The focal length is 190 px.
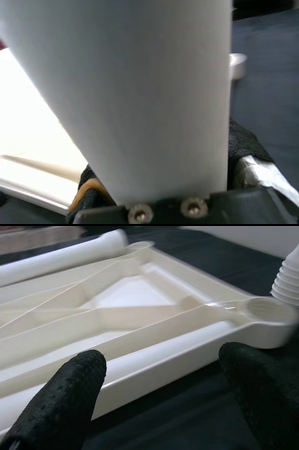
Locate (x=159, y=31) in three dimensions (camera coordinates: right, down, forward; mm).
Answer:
(2, -17, 40)

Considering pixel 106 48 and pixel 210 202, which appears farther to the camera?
pixel 210 202

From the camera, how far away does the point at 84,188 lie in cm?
7.0

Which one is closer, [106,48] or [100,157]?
[106,48]

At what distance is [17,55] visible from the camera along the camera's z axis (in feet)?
0.152

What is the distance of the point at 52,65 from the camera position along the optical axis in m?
0.043

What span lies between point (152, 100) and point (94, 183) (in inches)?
1.72

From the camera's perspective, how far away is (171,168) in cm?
6.1

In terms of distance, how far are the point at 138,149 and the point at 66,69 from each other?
0.094ft

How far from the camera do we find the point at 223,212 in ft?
0.185

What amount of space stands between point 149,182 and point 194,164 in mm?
16

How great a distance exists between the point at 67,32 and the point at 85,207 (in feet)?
0.197

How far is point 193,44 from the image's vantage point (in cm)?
4.4

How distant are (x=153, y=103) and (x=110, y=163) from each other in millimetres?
27

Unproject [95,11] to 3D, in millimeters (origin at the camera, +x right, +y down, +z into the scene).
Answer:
(-11, -19, 36)

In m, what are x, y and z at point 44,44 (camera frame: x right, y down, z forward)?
(-0.023, -0.014, 0.040)

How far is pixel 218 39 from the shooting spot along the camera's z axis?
47 mm

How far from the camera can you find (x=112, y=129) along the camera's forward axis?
0.168ft

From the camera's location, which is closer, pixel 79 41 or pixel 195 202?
pixel 79 41

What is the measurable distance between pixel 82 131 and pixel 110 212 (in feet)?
0.099

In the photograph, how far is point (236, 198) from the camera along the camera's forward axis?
0.060 m
